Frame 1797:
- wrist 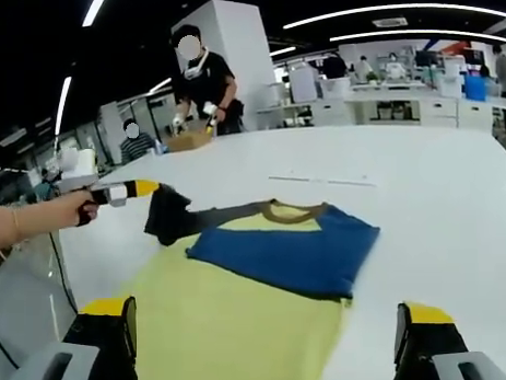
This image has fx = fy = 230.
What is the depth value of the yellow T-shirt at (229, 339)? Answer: 225 mm.
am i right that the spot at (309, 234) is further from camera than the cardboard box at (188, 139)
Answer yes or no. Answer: No.
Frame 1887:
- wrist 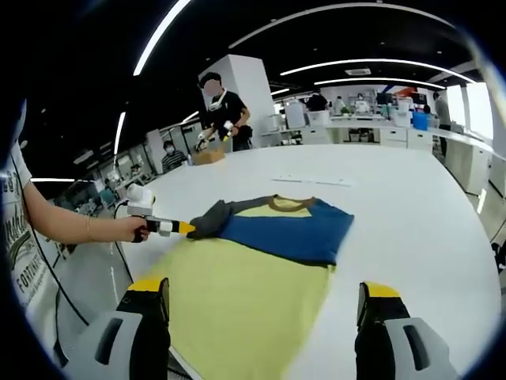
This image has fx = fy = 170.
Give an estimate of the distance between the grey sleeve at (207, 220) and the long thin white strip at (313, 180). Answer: 361 mm.
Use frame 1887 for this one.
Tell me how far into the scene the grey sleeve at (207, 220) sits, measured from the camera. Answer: 447 mm.
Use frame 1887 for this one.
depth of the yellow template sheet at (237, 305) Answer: 219 mm.
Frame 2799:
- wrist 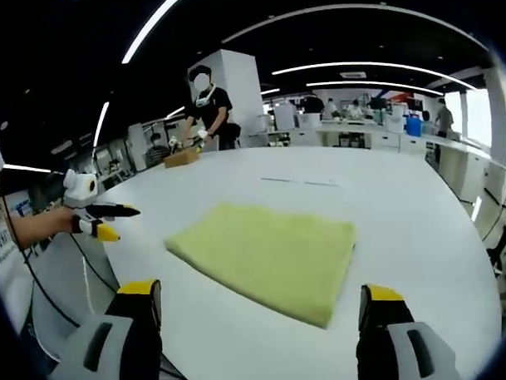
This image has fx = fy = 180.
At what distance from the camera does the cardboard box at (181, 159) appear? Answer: 1282 mm.
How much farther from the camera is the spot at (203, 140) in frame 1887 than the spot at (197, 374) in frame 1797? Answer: 1263 mm.
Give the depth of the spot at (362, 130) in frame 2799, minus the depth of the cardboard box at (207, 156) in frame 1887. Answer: 671 mm.
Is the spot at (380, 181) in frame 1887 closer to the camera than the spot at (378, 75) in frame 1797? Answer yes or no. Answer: Yes.
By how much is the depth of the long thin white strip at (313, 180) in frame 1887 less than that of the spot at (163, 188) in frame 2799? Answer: 272 mm.
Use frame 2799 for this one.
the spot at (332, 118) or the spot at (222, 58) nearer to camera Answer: The spot at (222, 58).
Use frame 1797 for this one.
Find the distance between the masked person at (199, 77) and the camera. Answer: 1480 mm.
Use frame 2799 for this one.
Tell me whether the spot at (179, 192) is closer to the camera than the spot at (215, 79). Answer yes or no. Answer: Yes.
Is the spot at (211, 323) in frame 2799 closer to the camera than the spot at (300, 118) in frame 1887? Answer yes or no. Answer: Yes.
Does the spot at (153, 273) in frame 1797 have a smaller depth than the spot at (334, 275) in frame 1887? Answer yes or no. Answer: No.
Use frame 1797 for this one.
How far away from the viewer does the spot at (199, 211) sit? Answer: 557 mm.
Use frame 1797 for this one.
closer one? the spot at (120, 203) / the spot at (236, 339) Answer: The spot at (236, 339).
